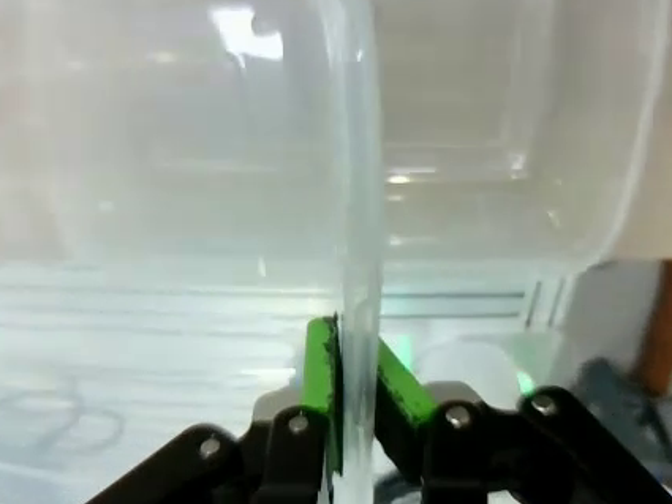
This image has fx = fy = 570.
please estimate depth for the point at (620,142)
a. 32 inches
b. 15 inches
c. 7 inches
b

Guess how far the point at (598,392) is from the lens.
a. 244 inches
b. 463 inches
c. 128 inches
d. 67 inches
d

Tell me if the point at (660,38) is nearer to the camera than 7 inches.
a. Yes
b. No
b

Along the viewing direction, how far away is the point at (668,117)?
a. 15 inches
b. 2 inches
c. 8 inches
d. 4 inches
a

